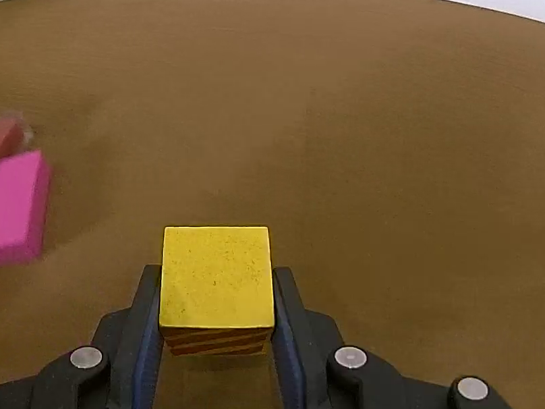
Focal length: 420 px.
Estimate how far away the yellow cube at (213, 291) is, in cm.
10.8
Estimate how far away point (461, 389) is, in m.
0.062
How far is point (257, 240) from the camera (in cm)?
11.2
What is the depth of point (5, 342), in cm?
15.8
